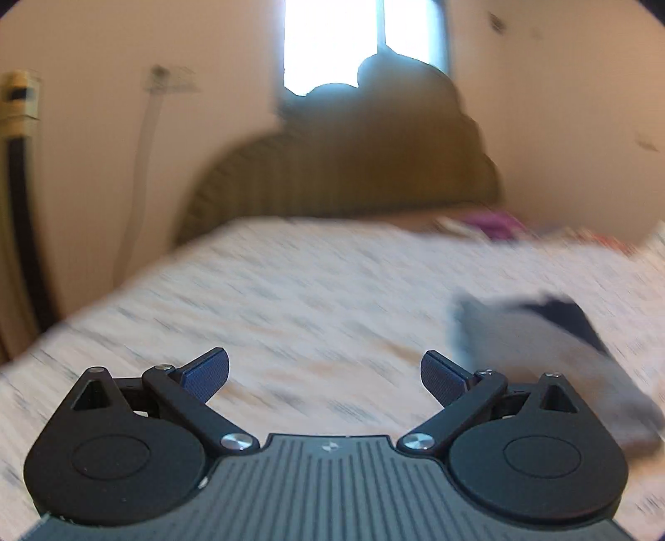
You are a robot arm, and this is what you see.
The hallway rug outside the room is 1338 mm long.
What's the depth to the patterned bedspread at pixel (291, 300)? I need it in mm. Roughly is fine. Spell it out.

Four hundred fifty-two millimetres

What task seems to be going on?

The gripper seems to be about to handle or fold a piece of clothing.

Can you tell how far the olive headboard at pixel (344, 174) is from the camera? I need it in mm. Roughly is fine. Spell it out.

One thousand one hundred forty-two millimetres

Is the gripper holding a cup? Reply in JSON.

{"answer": "no"}

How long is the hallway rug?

The hallway rug is 1338 mm long.

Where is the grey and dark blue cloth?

It is on the bed, toward the right side of the view.

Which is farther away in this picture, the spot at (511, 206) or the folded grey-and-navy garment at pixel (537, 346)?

The spot at (511, 206)

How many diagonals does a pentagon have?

A pentagon has five diagonals.

